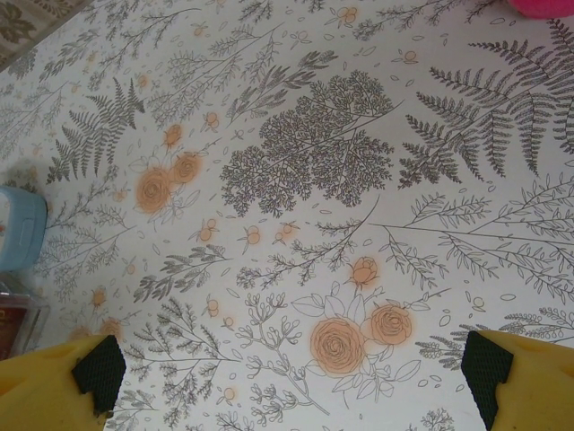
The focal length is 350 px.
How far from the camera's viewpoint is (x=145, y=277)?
32.4cm

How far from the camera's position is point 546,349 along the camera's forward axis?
77mm

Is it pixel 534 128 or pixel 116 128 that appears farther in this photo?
pixel 116 128

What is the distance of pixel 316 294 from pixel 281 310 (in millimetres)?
31

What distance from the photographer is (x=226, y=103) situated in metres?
0.318

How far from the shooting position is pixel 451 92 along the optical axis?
9.57 inches

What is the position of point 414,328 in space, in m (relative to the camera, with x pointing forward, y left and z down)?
(0.230, -0.082, 0.074)

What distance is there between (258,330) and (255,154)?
0.470 feet

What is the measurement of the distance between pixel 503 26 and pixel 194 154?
0.260 m

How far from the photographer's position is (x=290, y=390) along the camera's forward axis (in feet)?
0.838

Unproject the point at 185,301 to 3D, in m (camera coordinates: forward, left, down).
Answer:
(0.303, 0.091, 0.074)

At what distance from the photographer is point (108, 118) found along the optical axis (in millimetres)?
376

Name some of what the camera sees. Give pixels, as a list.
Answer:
- clear box [13,324]

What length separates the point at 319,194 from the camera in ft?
0.885

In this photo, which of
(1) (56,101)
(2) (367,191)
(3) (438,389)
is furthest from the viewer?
(1) (56,101)

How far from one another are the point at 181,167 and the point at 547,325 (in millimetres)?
301

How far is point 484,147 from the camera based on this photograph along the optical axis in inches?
9.04

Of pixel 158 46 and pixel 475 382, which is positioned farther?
pixel 158 46
